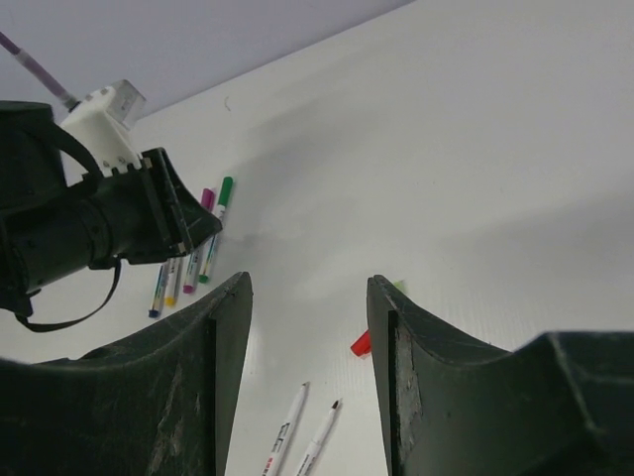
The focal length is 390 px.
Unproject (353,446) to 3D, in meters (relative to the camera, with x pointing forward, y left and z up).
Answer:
(0.300, -0.022, -0.164)

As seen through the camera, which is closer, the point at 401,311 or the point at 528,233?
the point at 401,311

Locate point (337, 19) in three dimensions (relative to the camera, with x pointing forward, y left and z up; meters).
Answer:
(0.541, -0.018, 0.302)

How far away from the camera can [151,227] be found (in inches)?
13.35

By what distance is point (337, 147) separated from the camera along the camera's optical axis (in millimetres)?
452

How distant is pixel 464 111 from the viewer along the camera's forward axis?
0.399 m

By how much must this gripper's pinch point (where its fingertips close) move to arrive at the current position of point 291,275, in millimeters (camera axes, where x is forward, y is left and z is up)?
(248, 30, -24)

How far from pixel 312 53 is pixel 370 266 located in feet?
1.162

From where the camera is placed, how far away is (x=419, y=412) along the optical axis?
2.58 inches

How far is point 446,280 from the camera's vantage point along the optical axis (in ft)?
1.076

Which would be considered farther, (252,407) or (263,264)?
(263,264)

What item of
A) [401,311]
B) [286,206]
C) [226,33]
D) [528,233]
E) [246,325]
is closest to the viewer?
[401,311]

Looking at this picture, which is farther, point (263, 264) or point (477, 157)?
point (263, 264)

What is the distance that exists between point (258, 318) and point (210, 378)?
302 mm

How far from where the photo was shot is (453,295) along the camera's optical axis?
320 mm

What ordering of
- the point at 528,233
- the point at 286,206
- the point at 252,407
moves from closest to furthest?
the point at 528,233
the point at 252,407
the point at 286,206

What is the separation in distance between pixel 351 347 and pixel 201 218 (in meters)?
0.200

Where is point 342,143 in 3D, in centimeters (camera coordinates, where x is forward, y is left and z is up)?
(45.1, -2.1, 10.6)

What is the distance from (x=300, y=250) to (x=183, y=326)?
1.034ft

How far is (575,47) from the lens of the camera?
1.240 ft

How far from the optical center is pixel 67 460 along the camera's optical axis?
1.93 inches

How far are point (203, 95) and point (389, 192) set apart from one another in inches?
15.69

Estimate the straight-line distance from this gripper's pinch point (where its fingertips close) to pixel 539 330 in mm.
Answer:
214

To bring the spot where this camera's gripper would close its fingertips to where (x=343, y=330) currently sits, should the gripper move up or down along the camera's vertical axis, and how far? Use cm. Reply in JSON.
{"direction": "down", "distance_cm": 6.8}

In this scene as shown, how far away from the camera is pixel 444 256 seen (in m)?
0.338

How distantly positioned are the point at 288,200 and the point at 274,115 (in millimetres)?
150

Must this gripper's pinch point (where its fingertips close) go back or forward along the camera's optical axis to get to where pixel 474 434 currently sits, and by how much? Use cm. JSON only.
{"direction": "back", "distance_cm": 10.0}
